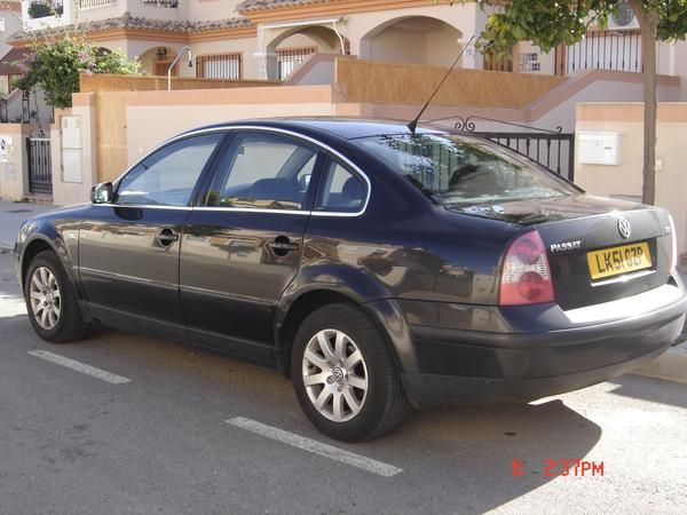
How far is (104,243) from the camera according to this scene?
6.15 metres

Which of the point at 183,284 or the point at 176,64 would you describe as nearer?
the point at 183,284

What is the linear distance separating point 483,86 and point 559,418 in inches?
391

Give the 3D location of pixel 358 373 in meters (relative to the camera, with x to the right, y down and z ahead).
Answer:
(0.08, 0.60, 4.66)

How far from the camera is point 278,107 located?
12242mm

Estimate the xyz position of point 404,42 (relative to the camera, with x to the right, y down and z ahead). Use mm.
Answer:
(1421, -4982, 21078)

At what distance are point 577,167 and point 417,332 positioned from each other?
19.6 feet

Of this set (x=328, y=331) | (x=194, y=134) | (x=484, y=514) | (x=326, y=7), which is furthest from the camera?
(x=326, y=7)

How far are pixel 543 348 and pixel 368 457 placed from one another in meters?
1.08

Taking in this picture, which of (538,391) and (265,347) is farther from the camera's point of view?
(265,347)

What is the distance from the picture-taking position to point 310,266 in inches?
189

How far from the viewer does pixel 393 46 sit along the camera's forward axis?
2078 centimetres

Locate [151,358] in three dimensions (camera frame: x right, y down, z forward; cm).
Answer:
(-137, 72, 648)

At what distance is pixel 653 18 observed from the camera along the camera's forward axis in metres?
7.11

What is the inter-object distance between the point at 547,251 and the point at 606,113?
18.6 ft

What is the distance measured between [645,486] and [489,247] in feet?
4.39

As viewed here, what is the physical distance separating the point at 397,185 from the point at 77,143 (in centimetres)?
1277

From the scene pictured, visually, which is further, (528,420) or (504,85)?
(504,85)

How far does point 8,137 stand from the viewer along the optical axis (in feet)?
60.4

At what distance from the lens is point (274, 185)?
206 inches

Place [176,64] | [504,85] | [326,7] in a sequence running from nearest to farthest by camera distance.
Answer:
1. [504,85]
2. [326,7]
3. [176,64]

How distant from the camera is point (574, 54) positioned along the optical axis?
1866cm

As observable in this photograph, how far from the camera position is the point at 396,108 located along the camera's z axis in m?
12.6
